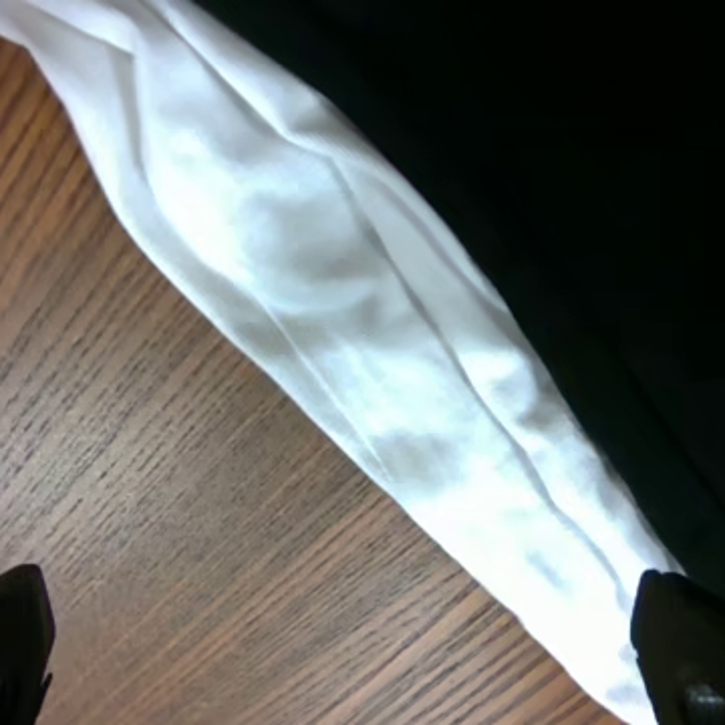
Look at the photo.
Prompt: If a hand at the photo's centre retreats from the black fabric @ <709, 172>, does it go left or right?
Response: left

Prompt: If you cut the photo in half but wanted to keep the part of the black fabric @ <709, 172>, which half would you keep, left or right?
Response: right

